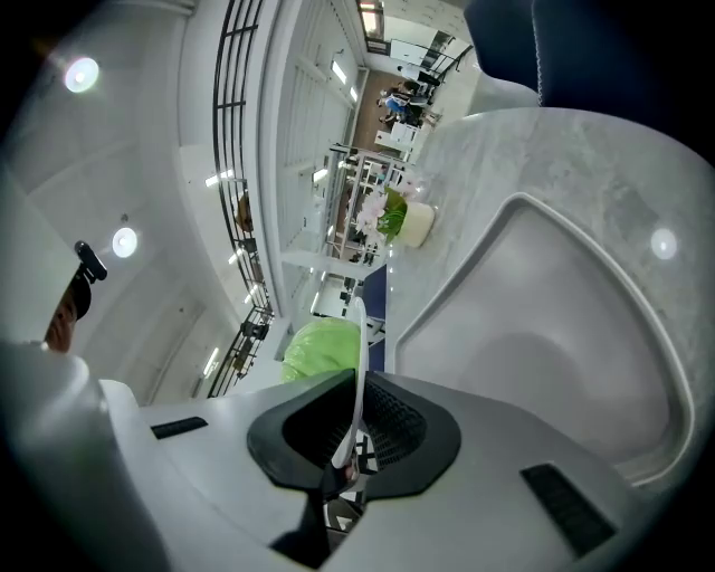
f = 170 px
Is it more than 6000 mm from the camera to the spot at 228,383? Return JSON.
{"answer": false}
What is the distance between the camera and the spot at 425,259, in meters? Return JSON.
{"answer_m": 0.408}
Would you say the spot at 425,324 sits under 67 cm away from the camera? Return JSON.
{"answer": true}
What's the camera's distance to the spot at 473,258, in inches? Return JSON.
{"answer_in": 7.8}
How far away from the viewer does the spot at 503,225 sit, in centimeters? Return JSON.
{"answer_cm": 15.5}
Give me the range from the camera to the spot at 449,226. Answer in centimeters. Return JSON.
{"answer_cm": 31.5}
